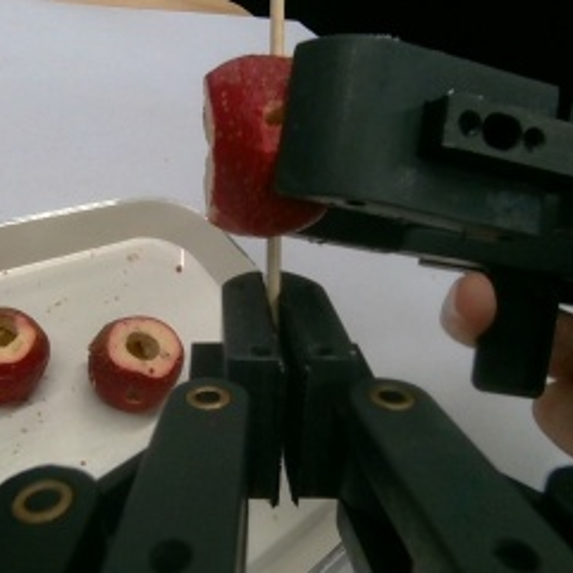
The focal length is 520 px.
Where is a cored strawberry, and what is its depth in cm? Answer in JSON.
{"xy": [249, 208], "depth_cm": 8.0}
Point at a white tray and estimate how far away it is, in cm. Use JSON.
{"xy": [94, 263], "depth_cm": 20.9}
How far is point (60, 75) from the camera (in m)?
0.312
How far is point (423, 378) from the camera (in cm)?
23.0
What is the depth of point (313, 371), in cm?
7.3
